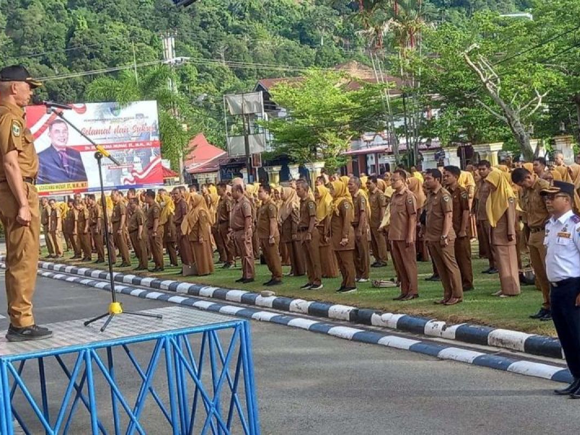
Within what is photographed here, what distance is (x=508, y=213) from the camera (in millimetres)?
12370

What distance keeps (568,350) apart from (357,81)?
132ft

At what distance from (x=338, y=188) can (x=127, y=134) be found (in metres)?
17.0

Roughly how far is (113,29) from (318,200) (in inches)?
2508

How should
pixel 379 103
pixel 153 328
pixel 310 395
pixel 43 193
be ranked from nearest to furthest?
pixel 153 328, pixel 310 395, pixel 43 193, pixel 379 103

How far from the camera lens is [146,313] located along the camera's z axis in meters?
6.02

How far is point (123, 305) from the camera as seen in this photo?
15.5 metres

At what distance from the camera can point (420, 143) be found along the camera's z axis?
168ft

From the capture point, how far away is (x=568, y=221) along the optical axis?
736 cm

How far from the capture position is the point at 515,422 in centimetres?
650

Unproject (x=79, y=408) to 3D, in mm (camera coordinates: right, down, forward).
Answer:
(-1973, 1787, 8141)

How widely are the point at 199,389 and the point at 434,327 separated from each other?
5646 millimetres

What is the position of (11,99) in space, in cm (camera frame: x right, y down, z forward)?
(-185, -78, 575)

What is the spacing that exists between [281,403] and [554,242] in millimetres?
2733

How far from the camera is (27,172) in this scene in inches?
228

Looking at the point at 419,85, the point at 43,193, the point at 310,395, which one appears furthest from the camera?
the point at 419,85

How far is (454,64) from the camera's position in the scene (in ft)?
117

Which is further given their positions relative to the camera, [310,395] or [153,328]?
[310,395]

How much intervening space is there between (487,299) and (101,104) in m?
21.7

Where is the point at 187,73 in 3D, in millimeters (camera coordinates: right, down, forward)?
(-9316, -13157, 79101)

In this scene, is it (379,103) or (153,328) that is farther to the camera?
(379,103)

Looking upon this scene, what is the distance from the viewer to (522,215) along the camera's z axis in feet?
41.9
